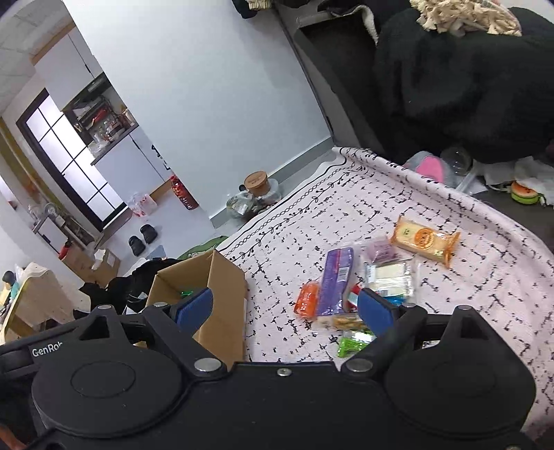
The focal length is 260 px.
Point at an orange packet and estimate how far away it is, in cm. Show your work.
Position in the image: (306, 297)
Edges: (297, 297), (318, 300)
Span in the image = √((318 − 297)² + (300 − 297)²) = 21 px
Real span ≈ 2.9 cm
Distance from the camera = focal length × real span ÷ span in the image = 260 × 2.9 ÷ 21 = 35.9 cm
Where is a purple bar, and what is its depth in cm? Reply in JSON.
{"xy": [334, 277], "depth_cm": 35.2}
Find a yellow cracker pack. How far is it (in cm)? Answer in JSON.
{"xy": [424, 240], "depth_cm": 31.6}
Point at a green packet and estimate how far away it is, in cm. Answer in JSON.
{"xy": [350, 344], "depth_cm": 28.2}
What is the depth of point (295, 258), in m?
0.444
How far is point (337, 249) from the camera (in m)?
0.379
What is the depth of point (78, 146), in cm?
218.8
